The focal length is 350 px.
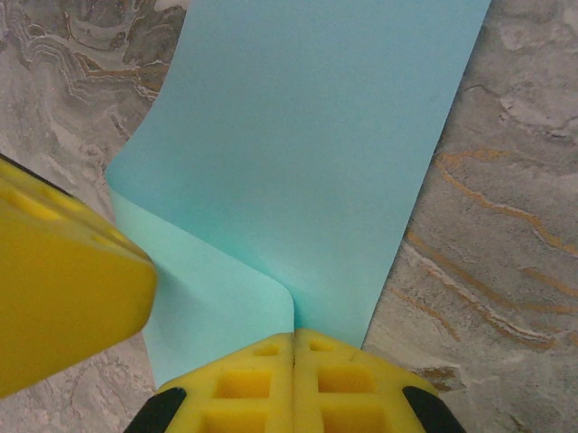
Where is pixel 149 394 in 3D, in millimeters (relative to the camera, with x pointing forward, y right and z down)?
(121, -49, 61)

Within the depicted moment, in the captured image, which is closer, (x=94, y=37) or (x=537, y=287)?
(x=537, y=287)

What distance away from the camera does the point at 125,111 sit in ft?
0.45

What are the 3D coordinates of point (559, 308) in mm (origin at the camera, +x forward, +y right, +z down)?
(72, 56, 19)

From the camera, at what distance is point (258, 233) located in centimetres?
10.5

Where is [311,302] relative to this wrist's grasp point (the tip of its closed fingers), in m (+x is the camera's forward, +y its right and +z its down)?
(0.002, 0.005, -0.012)

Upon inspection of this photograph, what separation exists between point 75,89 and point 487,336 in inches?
7.07

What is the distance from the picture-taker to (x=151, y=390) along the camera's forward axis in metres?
0.12

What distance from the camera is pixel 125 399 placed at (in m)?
0.13

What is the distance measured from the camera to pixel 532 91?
77 millimetres

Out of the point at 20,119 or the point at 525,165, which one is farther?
the point at 20,119

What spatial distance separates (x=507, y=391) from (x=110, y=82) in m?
0.17

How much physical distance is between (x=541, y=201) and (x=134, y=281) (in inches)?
3.44

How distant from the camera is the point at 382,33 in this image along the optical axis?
0.09 metres

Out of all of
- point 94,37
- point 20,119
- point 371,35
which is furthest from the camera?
point 20,119

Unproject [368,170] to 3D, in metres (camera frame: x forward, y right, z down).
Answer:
(0.092, 0.020, -0.012)

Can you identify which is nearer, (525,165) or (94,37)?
(525,165)

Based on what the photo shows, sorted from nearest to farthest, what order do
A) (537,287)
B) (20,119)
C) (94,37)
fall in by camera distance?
(537,287), (94,37), (20,119)

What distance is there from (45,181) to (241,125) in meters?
0.06

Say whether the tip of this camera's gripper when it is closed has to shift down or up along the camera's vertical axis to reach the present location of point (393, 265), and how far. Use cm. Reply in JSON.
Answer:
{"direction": "up", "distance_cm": 2.3}

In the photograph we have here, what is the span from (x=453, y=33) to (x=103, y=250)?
0.304ft

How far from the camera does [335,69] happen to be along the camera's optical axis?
0.323 ft

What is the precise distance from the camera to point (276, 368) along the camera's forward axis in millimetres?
71

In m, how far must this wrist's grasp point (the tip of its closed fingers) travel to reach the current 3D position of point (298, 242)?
0.03

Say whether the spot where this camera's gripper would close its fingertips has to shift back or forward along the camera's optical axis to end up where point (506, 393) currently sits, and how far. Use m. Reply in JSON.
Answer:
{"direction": "back", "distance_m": 0.018}

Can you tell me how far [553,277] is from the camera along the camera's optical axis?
7.3 cm
